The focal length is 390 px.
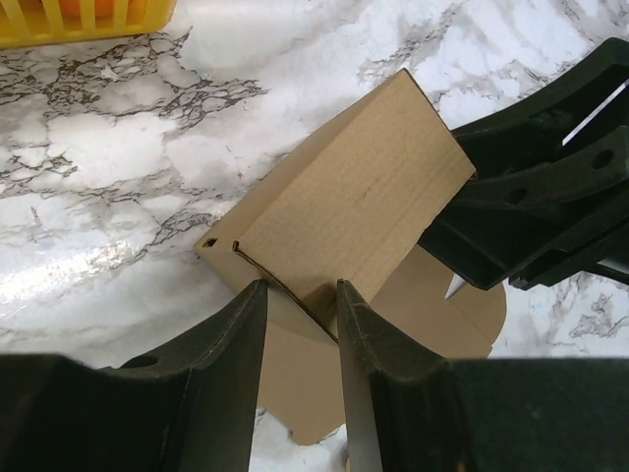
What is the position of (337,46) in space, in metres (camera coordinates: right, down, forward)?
(0.015, -0.140, 0.276)

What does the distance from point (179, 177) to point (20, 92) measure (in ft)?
0.288

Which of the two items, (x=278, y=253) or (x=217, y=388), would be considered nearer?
(x=217, y=388)

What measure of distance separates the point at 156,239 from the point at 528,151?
0.673 ft

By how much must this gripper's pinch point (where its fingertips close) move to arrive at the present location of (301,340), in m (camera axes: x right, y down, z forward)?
(-0.004, 0.046, 0.098)

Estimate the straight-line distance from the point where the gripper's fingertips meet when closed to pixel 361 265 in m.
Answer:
0.026

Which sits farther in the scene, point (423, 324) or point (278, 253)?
point (423, 324)

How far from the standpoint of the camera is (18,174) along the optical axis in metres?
0.195

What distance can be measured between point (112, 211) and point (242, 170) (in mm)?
78

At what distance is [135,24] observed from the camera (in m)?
0.202

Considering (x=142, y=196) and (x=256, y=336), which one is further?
(x=142, y=196)

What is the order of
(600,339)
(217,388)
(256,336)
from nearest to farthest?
(217,388)
(256,336)
(600,339)

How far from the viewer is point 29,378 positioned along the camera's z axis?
1.29 inches

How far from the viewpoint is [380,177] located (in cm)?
16.0

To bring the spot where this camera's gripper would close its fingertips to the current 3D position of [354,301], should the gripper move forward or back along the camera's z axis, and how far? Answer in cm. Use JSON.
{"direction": "back", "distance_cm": 3.1}

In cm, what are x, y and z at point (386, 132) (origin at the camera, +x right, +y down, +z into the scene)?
(2.9, -4.6, 16.2)

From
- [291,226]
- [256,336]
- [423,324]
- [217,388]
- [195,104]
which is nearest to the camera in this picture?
[217,388]

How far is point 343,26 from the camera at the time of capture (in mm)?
279

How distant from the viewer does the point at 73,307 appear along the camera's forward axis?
0.200 meters

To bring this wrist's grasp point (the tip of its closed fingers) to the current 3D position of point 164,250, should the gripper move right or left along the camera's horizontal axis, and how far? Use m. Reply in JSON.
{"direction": "left", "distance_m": 0.081}

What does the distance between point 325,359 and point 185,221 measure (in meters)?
0.125

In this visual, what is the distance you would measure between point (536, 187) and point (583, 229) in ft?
0.079

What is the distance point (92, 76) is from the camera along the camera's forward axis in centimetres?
21.2

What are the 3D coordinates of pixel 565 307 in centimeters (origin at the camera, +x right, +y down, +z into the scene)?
(23.0, 6.2, 35.3)

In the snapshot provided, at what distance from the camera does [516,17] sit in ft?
1.166

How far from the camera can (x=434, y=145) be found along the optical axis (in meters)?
0.173

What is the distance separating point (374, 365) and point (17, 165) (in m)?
0.215
